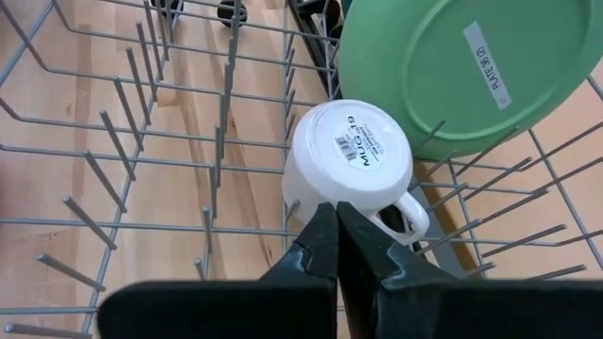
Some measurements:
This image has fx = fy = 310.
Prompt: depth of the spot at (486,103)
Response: 11.6 inches.

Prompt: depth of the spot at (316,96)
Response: 17.4 inches.

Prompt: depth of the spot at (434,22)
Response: 9.5 inches.

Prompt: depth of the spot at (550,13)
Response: 9.9 inches.

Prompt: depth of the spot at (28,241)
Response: 10.8 inches.

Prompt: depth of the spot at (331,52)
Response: 18.6 inches.

